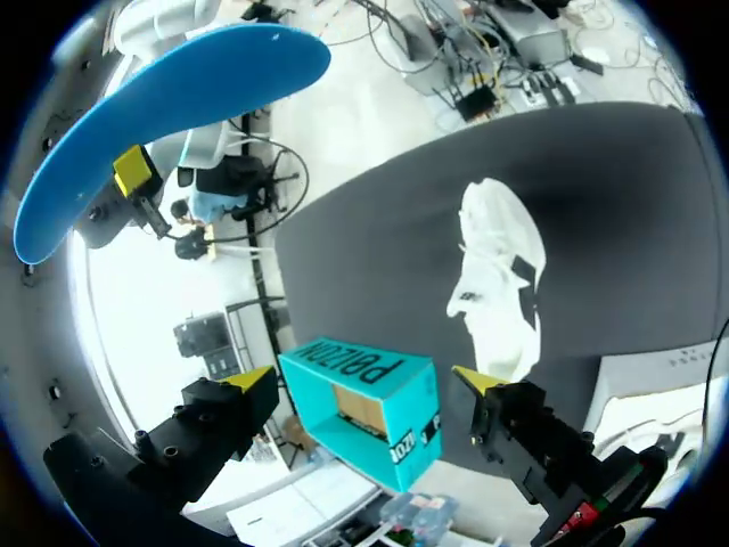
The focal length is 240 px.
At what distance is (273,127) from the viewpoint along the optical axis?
7.341ft

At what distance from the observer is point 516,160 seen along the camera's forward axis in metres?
0.269

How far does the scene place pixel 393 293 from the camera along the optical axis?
1.615ft

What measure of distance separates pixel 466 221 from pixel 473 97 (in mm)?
933

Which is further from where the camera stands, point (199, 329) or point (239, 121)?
point (239, 121)

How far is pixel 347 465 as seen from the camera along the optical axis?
2.561m

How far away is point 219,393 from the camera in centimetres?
6.7

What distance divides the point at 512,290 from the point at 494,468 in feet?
1.458

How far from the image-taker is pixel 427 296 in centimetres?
43.3

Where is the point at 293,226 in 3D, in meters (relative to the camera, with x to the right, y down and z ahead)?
(-0.236, -0.175, 0.740)

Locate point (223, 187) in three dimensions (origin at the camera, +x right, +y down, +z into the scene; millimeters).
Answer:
(-1141, -745, 1579)

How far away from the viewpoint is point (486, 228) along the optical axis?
0.270 metres

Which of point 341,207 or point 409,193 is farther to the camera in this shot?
point 341,207

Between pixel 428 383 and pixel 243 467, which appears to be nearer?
pixel 428 383

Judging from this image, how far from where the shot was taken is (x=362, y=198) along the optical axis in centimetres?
50.2

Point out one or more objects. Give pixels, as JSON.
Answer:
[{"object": "teal shoebox", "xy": [359, 399]}]

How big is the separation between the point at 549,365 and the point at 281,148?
2.689 meters

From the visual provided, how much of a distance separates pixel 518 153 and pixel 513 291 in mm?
205
